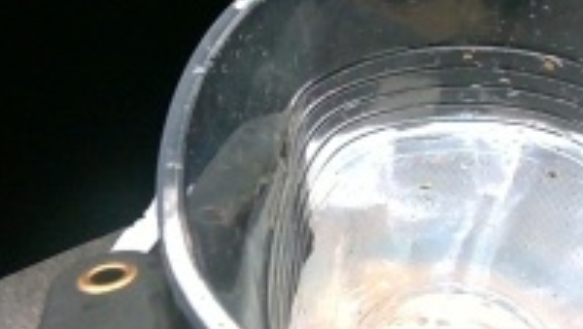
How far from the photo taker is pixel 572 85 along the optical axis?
0.141 m

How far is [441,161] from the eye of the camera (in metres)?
0.156

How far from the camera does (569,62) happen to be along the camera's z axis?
13.9 cm

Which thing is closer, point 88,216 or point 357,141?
point 357,141

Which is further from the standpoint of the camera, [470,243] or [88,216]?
[88,216]

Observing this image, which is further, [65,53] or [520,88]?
[65,53]

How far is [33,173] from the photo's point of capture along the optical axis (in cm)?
115.0

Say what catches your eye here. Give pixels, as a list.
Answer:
- clear plastic cup [499,187]

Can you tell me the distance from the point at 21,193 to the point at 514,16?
1.132m

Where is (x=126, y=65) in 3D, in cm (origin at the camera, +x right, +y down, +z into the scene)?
(-27.3, -17.1, 114.2)

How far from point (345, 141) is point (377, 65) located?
0.019 m

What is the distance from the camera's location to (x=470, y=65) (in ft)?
0.487

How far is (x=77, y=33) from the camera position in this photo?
42.16 inches

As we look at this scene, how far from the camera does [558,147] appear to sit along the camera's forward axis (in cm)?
14.9

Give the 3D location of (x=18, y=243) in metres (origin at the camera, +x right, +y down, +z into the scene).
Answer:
(-0.451, 0.130, 1.198)

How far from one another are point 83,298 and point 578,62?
11.4cm

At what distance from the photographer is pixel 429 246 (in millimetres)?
155

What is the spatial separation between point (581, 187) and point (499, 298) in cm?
3.3
